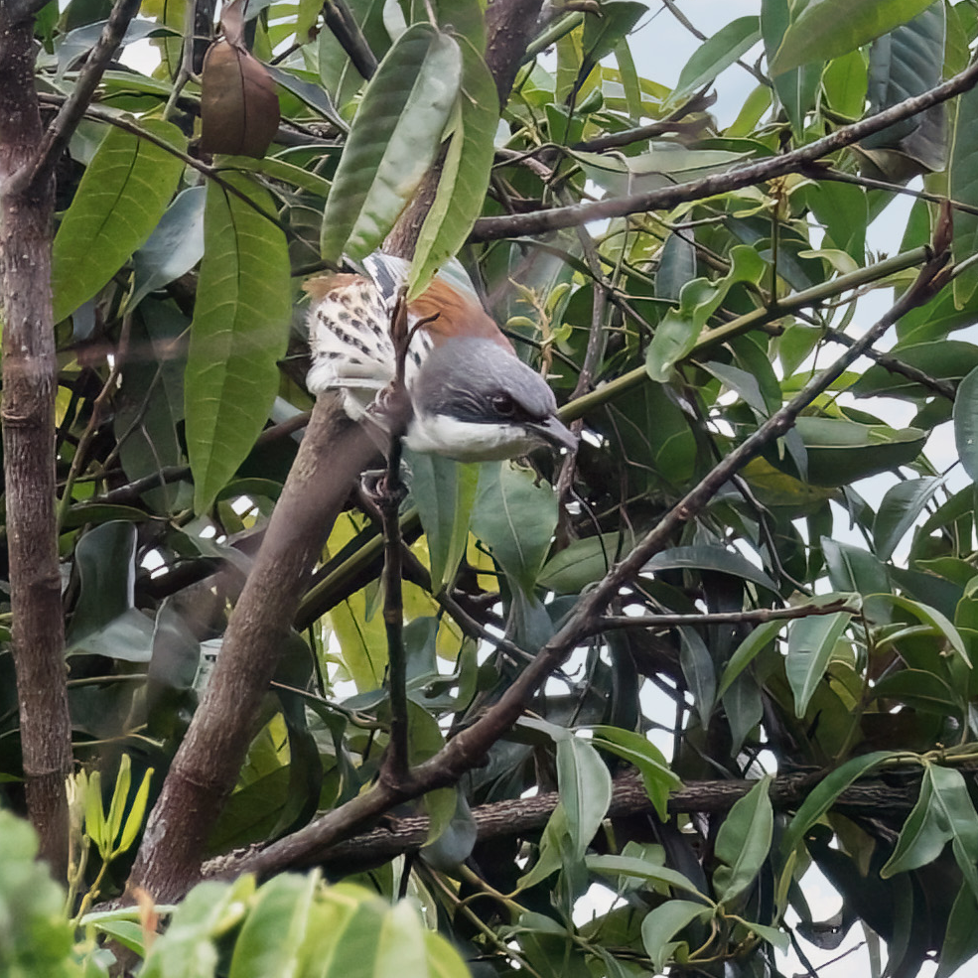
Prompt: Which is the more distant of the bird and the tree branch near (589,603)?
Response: The bird

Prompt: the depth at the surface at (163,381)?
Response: Around 50.5 centimetres

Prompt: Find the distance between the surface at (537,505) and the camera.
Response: Around 49.9 centimetres

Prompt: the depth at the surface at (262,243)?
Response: Around 41.8 centimetres

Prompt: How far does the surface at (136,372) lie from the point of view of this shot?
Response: Around 50.9 centimetres

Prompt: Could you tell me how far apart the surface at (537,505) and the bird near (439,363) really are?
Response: Around 6.1 centimetres

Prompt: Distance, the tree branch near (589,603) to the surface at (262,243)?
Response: Around 11.8 centimetres

